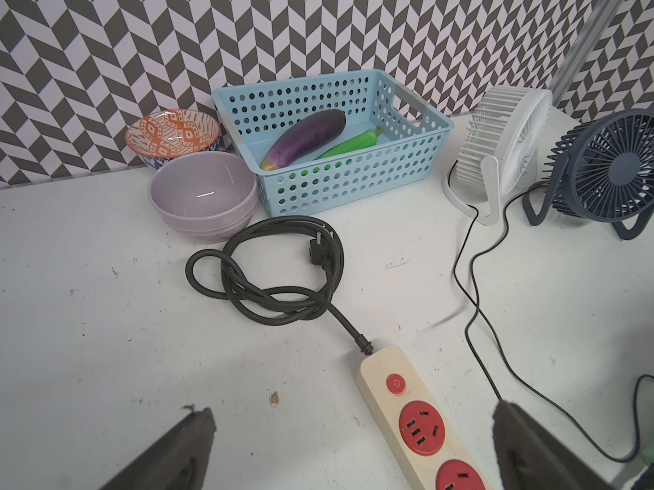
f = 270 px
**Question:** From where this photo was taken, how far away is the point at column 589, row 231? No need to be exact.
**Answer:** I'd say 42 cm.

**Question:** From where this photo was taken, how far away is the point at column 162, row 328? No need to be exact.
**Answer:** I'd say 27 cm.

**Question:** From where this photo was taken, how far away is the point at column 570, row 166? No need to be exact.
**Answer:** I'd say 37 cm.

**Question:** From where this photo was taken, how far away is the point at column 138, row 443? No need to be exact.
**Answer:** I'd say 21 cm.

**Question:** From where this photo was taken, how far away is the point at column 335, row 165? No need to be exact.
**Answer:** I'd say 35 cm.

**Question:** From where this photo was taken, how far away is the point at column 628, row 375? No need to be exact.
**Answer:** I'd say 29 cm.

